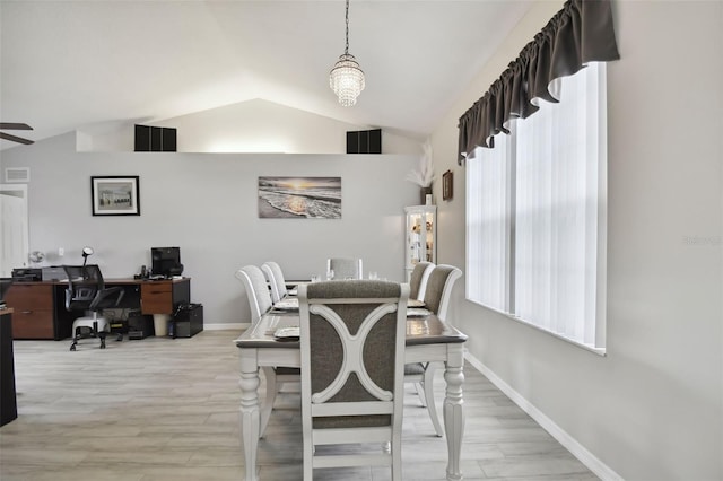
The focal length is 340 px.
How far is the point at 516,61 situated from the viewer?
2.38 meters

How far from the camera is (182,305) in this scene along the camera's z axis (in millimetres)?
4770

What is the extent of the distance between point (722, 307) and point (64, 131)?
7.02 meters

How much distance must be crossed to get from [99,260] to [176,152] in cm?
194

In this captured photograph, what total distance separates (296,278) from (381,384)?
398cm

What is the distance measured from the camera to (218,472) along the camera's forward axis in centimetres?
184

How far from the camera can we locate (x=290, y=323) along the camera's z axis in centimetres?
189

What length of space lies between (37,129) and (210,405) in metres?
4.81

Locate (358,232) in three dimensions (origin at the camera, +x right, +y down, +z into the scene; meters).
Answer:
(-0.04, -0.13, 5.33)

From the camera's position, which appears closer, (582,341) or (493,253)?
(582,341)

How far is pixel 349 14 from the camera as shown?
9.33 ft

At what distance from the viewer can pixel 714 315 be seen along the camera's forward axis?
121 centimetres

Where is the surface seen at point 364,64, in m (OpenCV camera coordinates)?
(0.03, -1.82, 3.56)

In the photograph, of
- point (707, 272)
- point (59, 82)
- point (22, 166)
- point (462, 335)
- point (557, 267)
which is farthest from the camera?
point (22, 166)

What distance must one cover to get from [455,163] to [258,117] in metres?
3.24

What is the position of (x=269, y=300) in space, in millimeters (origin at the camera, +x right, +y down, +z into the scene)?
(-688, 452, 2566)

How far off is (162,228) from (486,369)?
4805 mm

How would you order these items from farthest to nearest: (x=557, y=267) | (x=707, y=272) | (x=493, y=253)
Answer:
(x=493, y=253) → (x=557, y=267) → (x=707, y=272)

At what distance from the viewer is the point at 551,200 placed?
2.16 metres

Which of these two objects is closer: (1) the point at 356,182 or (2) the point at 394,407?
(2) the point at 394,407

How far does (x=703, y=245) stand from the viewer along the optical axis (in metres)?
1.26

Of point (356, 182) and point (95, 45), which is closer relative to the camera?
point (95, 45)

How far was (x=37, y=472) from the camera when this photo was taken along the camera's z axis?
1.86m
